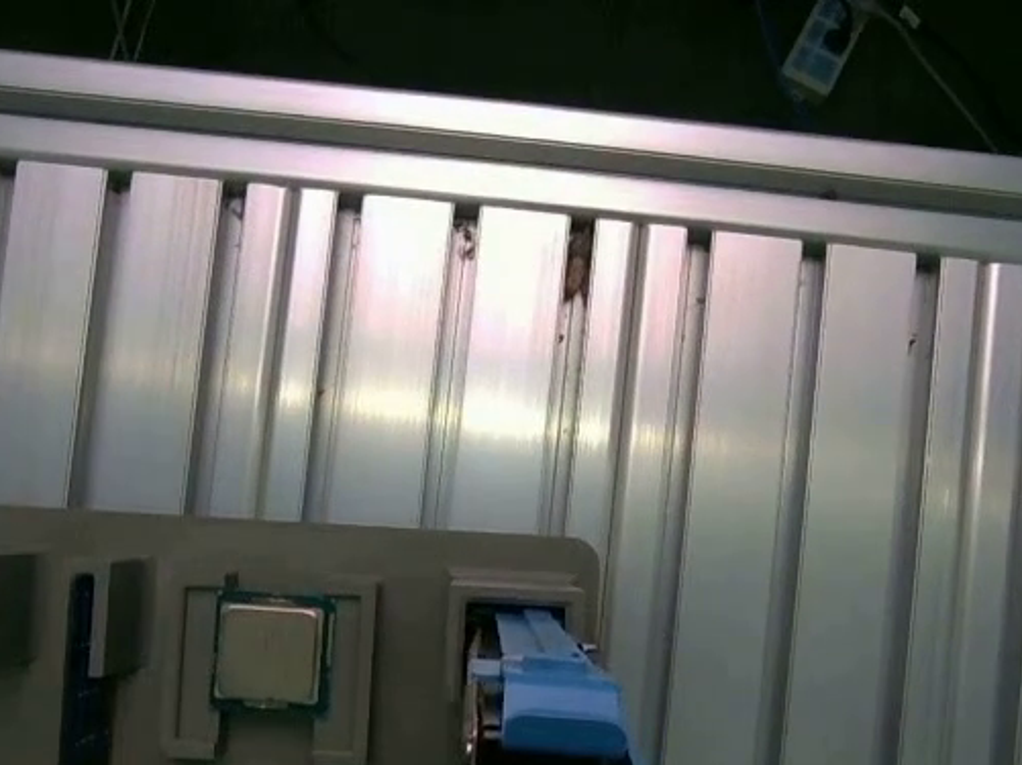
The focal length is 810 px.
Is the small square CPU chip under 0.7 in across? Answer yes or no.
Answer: No.
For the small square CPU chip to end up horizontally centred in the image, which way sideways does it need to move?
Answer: right
